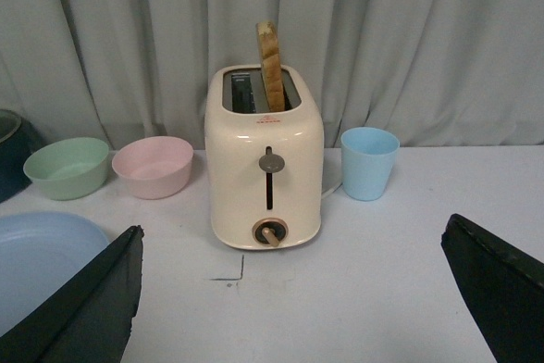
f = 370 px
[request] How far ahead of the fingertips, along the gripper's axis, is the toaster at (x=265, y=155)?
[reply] Around 8.8 inches
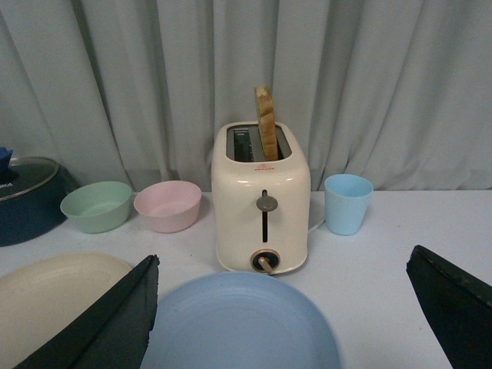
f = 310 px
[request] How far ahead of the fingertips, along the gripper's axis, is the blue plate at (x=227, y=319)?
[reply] Around 6.4 inches
